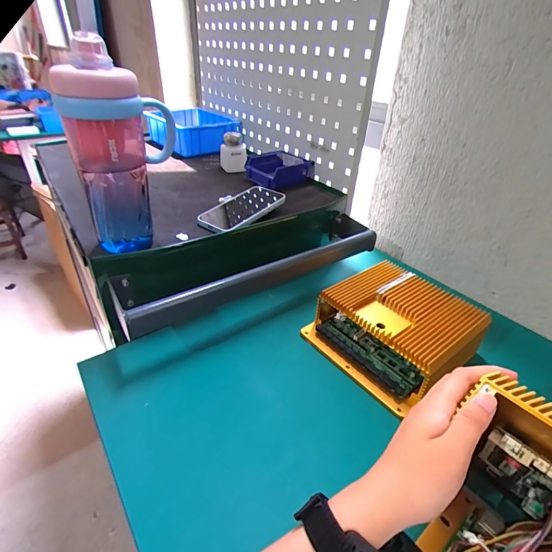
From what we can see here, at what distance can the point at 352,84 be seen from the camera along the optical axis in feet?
1.876

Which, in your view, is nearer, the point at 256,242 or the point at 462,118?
the point at 462,118

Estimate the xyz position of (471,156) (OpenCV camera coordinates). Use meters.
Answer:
(0.310, -0.190, 0.540)

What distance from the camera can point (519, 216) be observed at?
0.516 m

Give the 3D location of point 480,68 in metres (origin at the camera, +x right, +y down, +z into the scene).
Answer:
(0.296, -0.300, 0.493)

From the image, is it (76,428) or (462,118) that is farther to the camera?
(76,428)

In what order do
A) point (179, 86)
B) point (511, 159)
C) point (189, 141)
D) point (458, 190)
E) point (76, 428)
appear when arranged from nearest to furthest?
1. point (511, 159)
2. point (458, 190)
3. point (189, 141)
4. point (76, 428)
5. point (179, 86)

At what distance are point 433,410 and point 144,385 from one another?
34.1 cm

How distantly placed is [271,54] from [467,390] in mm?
723

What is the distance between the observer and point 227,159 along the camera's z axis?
751 millimetres

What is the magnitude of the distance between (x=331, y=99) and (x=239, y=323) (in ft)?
1.429

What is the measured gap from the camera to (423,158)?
0.602m

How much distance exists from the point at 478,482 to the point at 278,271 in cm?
35.2

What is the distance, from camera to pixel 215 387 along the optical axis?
44.3 centimetres

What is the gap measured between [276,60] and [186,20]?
2.664 feet

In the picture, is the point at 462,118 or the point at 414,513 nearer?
the point at 414,513

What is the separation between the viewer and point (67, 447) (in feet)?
3.618

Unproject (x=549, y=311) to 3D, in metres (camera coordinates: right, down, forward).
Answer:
(0.412, 0.054, 0.513)

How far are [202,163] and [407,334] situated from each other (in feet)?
2.006

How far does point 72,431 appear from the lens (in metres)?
1.129

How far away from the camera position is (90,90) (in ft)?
1.066

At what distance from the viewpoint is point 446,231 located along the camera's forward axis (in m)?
0.613

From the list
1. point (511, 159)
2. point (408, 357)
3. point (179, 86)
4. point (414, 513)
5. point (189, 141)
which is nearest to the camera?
point (414, 513)
